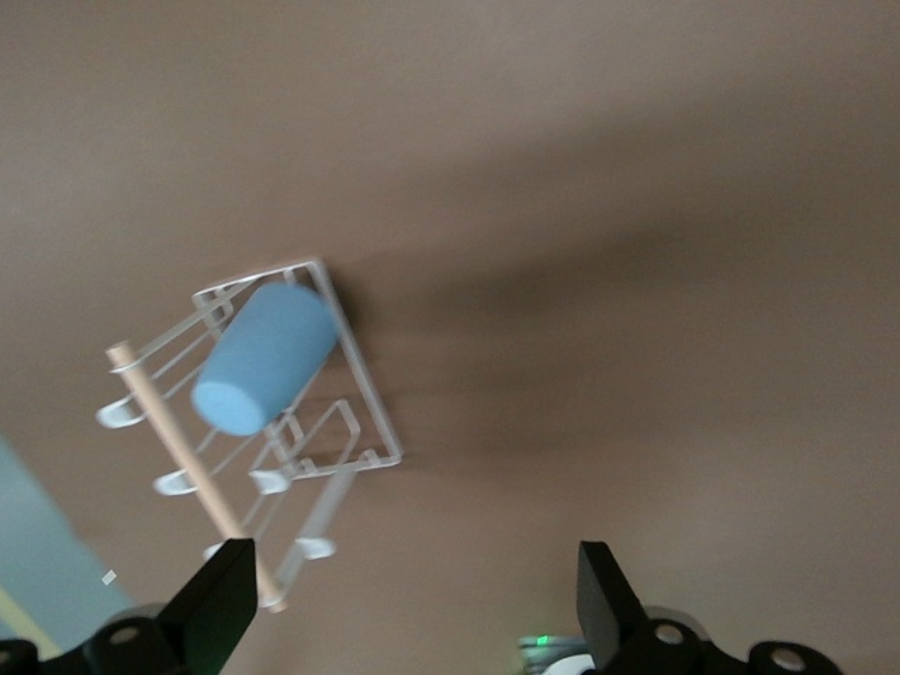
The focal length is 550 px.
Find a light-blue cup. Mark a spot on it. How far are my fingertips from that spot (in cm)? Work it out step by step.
Where the fingertips would meet: at (420, 549), depth ≈ 16.4 cm
Light-blue cup: at (273, 348), depth ≈ 39.2 cm
Ahead = object depth − fingertip depth = 39.2 − 16.4 = 22.8 cm
Right of the fingertips ≈ -12.0 cm
Down from the fingertips ≈ -5.9 cm
Total distance = √(ahead² + right² + down²) = √(22.8² + (-12.0)² + (-5.9)²) = 26.4 cm
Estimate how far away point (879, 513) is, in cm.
49.0
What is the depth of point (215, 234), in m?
0.49
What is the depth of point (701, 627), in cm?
58.2
